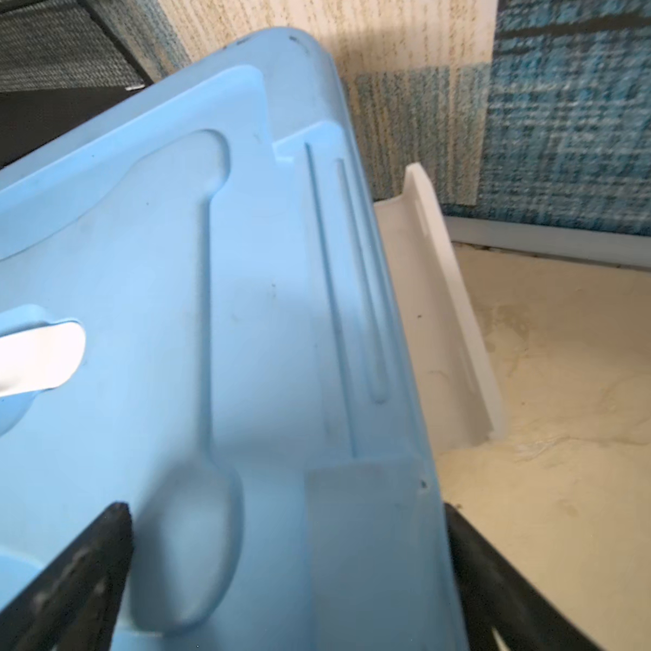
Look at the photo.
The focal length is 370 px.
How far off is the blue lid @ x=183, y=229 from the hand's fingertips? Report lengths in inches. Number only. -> 4.0
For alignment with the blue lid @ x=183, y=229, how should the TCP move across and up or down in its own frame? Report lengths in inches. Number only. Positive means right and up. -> (-1.4, 2.1)
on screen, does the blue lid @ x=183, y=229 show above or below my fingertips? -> above
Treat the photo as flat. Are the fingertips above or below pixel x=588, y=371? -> below
